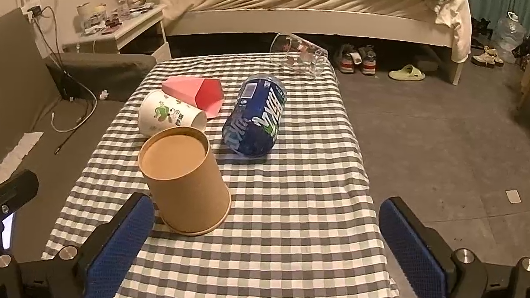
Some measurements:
If the pink box at pixel (203, 94) stays put, does the cup need a nudge closer to the camera or farther from the camera to meet it? farther
Using the cup as the anchor, which vertical direction in the image is the pink box at pixel (203, 94)? Answer up or down. up
Where the blue bottle at pixel (251, 127) currently is, that's where the cup at pixel (178, 167) should go; what's the move in the camera's left/right, up/down and forward/back directions? right 64 millimeters, up 35 millimeters, forward 78 millimeters
